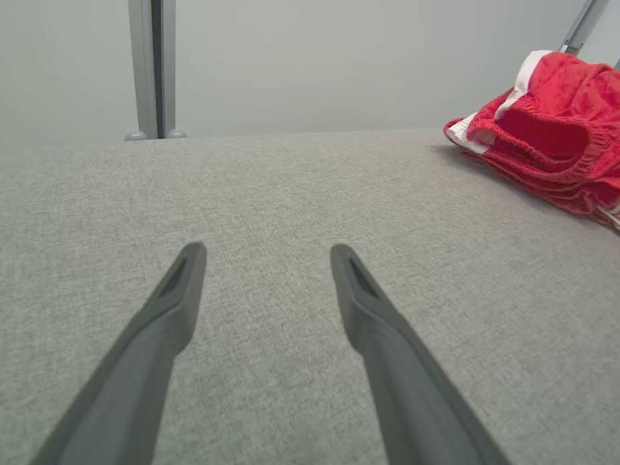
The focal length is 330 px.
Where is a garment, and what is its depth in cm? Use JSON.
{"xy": [558, 133], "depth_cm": 27.2}
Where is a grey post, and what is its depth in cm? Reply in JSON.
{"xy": [146, 67], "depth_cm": 53.3}
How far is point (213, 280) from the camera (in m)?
0.165
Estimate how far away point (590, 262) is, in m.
0.229
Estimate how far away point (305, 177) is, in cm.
26.5
